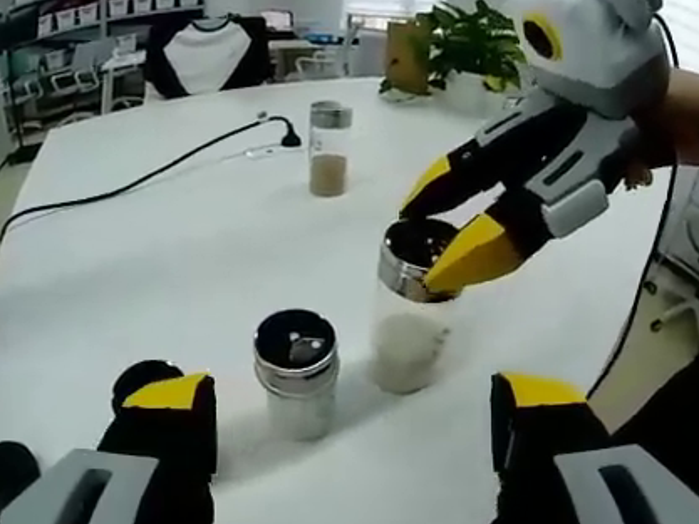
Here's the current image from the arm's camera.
<question>Which one is more distant from the lens: point 237,154 or point 201,121? Tell me briefly.</question>
<answer>Point 201,121 sits farther back.</answer>
<question>Estimate how far from the lens point 79,94 is. Measure in cm. Tell me briefly.</question>
<answer>Close to 274.5 centimeters.</answer>
<question>Measure the straight-line distance from point 79,94 to point 600,253. Measure in cm. Tell me briefly.</question>
<answer>The distance is about 449.3 centimeters.</answer>
